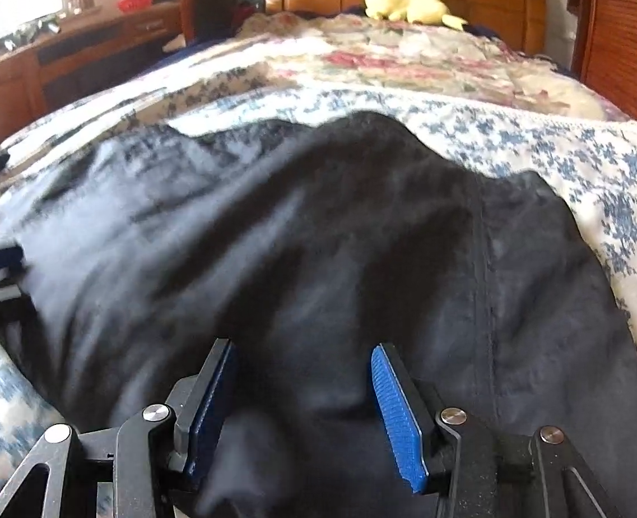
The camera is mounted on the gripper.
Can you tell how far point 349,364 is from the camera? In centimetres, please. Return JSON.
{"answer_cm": 12.6}

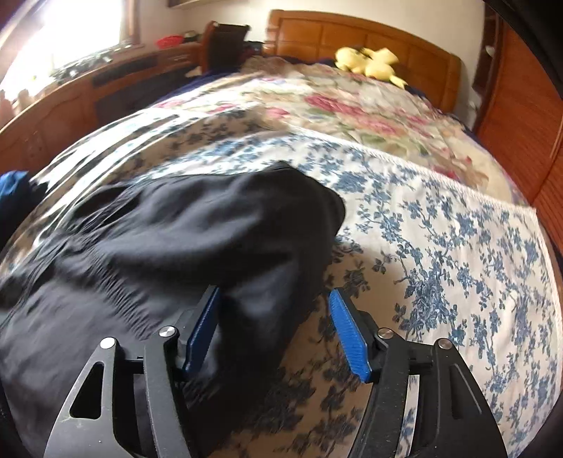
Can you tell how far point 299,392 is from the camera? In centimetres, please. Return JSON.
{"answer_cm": 13.4}

